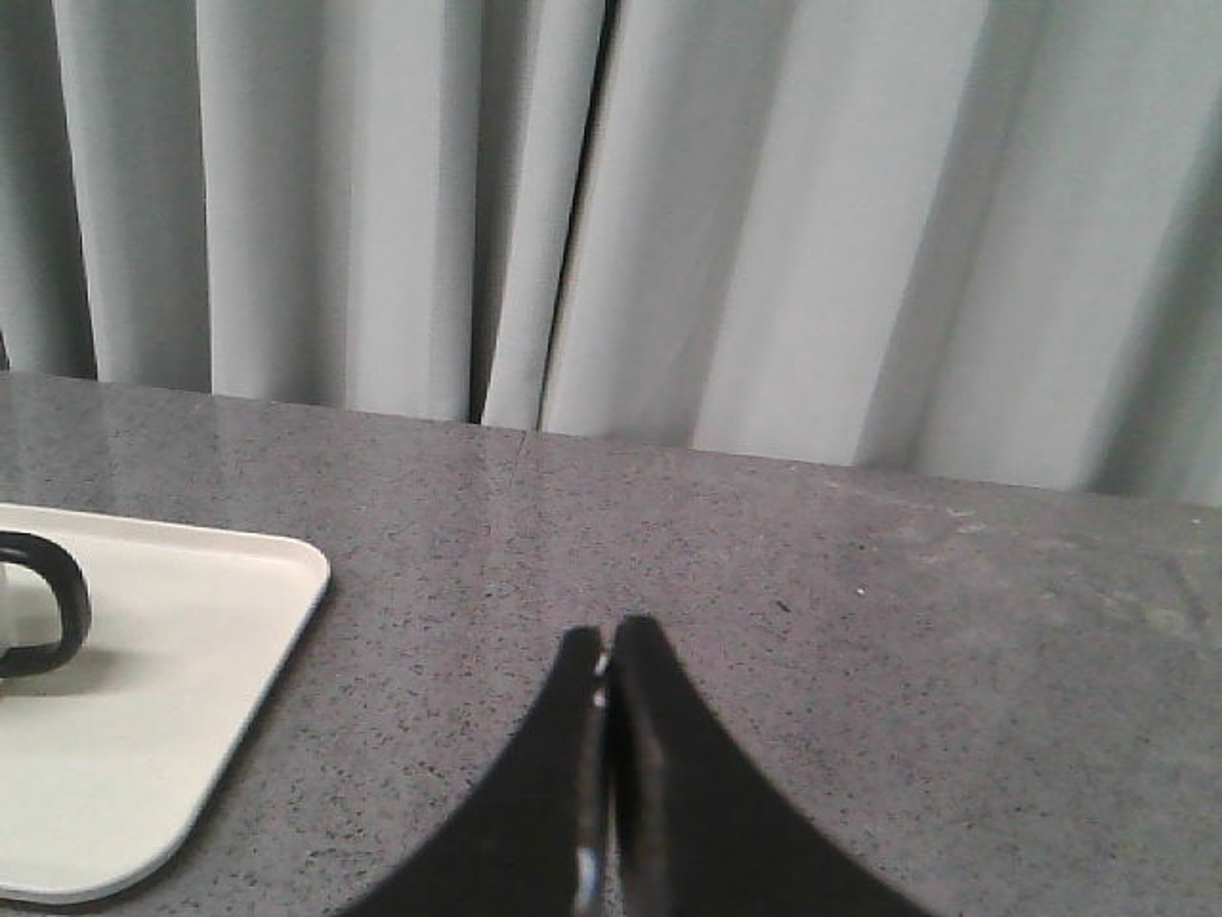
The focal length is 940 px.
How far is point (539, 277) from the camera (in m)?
0.64
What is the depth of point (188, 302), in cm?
69.9
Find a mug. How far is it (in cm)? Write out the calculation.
Position in the image: (52, 564)
Opposite edges: (45, 539), (45, 671)
Size in the image = 671 - 539 = 132 px
True size ~ 5.7 cm
Depth = focal length * true size / size in the image = 940 * 5.7 / 132 = 40.6 cm
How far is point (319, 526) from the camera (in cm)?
54.0
